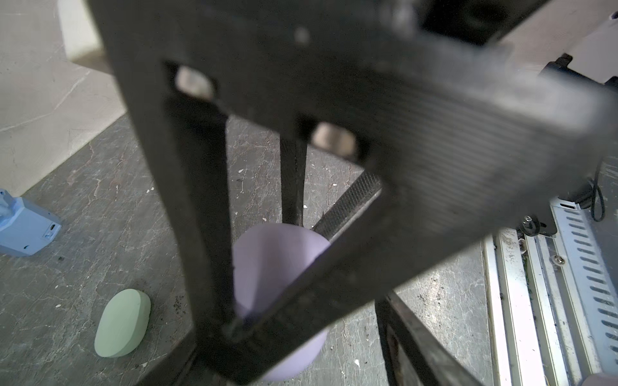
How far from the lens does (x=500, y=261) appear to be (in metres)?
0.265

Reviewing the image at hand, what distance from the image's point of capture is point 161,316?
0.827ft

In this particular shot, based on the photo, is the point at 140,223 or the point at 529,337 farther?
the point at 140,223

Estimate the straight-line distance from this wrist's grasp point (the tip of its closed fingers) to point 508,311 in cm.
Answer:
27.3

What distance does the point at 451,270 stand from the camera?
10.36 inches

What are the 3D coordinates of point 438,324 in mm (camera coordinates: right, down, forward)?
(140, 143, 233)

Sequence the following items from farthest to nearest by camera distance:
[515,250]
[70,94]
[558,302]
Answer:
[70,94]
[515,250]
[558,302]

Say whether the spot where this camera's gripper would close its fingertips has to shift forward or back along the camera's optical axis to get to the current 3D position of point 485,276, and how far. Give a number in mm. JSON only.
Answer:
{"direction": "forward", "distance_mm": 164}

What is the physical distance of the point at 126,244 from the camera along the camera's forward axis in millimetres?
305

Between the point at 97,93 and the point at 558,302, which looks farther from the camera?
the point at 97,93

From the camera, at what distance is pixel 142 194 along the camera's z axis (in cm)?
35.4

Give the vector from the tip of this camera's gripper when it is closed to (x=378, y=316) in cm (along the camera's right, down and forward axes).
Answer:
(3.2, 0.6, 0.4)

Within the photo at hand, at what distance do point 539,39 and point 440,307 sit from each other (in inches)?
22.46

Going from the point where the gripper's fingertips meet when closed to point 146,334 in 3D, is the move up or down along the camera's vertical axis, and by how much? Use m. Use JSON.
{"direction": "down", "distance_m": 0.109}

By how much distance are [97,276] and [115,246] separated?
0.037m

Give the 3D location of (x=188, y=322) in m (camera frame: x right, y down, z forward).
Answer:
(-0.138, 0.150, 0.247)

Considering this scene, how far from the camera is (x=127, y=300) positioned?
0.241 meters

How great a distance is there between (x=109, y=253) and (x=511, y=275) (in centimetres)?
52.0

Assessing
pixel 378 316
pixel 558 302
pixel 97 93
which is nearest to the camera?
pixel 378 316

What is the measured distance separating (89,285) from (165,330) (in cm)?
12.7

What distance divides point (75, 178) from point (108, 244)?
173mm

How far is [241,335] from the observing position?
0.169 ft

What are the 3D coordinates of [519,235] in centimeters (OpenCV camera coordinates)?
(28.0, 6.6, 28.6)

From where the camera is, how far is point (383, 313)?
0.300 feet

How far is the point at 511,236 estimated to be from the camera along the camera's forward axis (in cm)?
28.3

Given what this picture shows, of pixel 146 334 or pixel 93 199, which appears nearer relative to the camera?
pixel 146 334

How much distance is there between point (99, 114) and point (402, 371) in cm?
66.4
